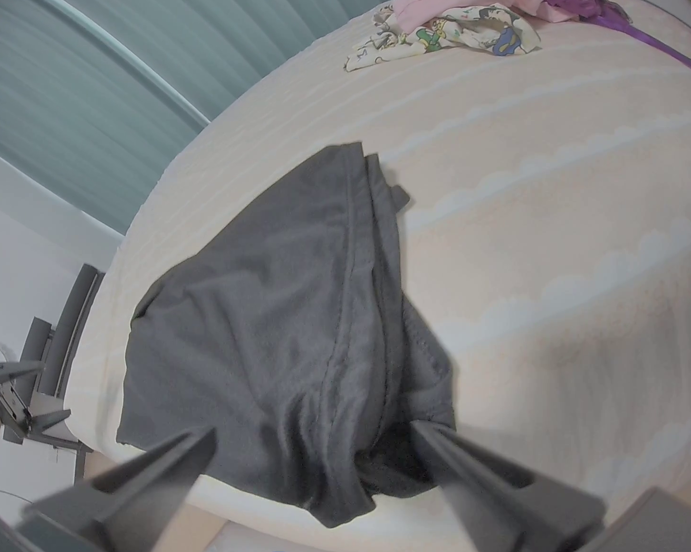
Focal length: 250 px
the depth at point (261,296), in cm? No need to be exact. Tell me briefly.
Point (261,296) sits 17 centimeters from the camera.

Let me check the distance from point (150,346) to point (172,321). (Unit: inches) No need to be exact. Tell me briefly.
A string stretched from point (150,346) to point (172,321) would measure 2 inches.

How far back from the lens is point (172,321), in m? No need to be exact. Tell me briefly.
Point (172,321) lies at roughly 0.21 meters from the camera.

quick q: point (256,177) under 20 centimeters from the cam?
No

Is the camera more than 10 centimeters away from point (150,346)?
Yes

